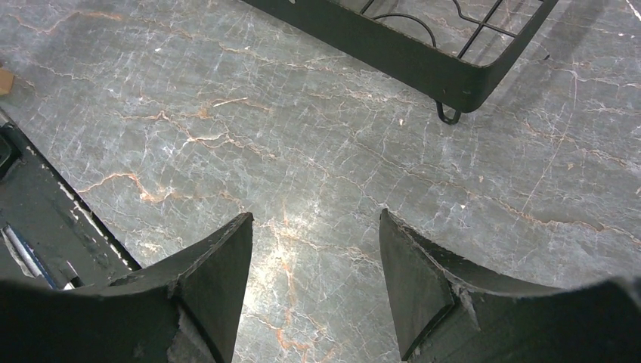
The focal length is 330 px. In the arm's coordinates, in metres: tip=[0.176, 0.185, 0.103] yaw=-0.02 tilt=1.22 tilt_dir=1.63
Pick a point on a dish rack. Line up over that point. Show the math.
Dish rack: at (352, 26)
Going straight down, the gripper lands at: (347, 246)
Gap right in the picture ≈ 0.017 m
Gap up in the picture ≈ 0.138 m
Picture right, in the arm's axes = (cos(yaw), sin(yaw)) = (cos(-0.02), sin(-0.02)) = (1.000, -0.020)
Picture up, in the arm's axes = (-sin(yaw), cos(yaw)) = (0.020, 1.000)
Move = gap right · picture right + gap up · picture up = 0.017 · (1.000, -0.020) + 0.138 · (0.020, 1.000) = (0.020, 0.138) m
New position = tip + move = (0.176, 0.185) + (0.020, 0.138) = (0.196, 0.323) m
Length of the move = √(0.020² + 0.138²) = 0.139 m
Already lined up (within 0.02 m)? 0.139 ≥ 0.02, so no
